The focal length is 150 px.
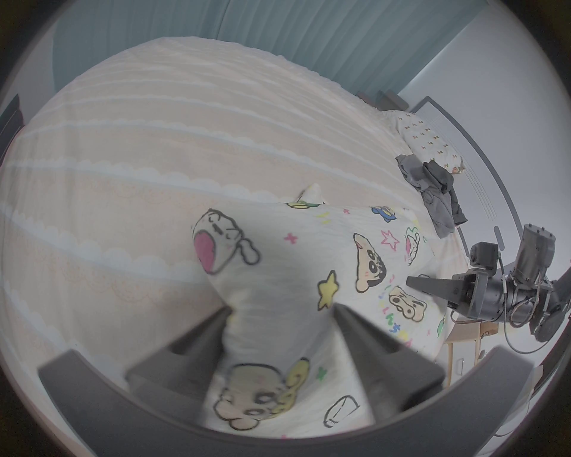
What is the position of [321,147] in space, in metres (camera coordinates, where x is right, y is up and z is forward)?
(0.062, 0.135, 0.235)

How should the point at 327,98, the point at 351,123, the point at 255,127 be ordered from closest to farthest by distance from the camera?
the point at 255,127 → the point at 351,123 → the point at 327,98

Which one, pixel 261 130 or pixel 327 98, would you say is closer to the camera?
pixel 261 130

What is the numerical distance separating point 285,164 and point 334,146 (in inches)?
5.39

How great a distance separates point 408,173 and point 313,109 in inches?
14.71

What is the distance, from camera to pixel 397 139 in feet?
2.254

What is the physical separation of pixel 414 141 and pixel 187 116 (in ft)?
4.043

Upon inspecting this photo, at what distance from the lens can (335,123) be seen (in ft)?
1.053

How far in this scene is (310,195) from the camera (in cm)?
16.7

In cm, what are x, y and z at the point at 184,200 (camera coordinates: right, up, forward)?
(-8.4, 2.3, 11.5)

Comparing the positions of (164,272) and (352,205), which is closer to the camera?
(164,272)

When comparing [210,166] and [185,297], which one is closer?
[185,297]

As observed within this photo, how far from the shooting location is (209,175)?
0.134 m

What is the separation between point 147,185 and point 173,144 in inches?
2.28

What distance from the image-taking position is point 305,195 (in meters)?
0.167

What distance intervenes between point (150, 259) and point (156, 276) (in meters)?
0.013

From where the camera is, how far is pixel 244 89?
0.765 feet

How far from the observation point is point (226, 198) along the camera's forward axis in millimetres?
132

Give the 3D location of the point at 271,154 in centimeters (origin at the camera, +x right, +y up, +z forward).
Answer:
(-1.6, 9.1, 17.9)

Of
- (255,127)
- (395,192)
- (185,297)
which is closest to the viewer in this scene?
(185,297)

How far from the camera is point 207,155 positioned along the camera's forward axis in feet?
0.463

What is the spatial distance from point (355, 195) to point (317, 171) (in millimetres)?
69

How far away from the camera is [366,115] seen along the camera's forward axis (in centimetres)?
58.2
